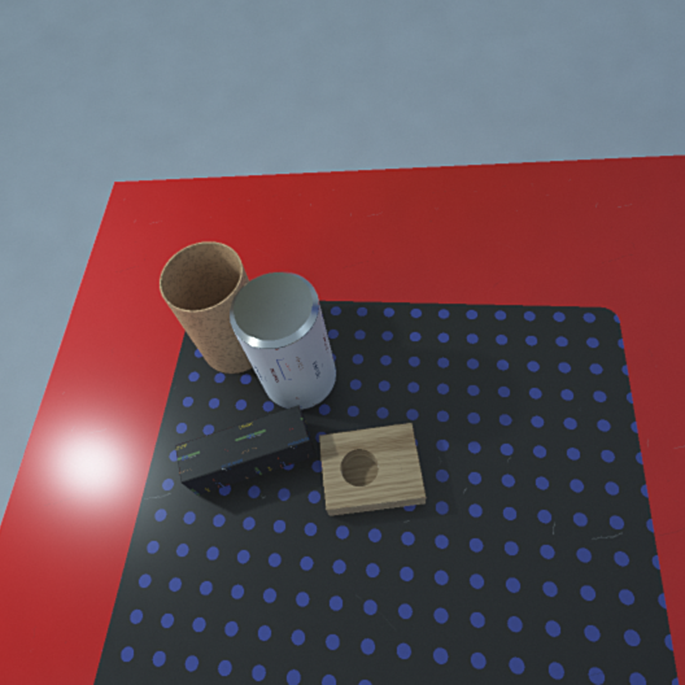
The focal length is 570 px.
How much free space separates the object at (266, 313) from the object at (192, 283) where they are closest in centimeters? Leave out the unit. 0.8
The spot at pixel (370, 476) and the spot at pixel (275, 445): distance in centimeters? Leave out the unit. 8.2
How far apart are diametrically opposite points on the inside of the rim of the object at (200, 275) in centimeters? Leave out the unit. 6.5
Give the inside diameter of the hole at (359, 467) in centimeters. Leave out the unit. 3.0
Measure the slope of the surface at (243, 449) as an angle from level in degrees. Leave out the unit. 0
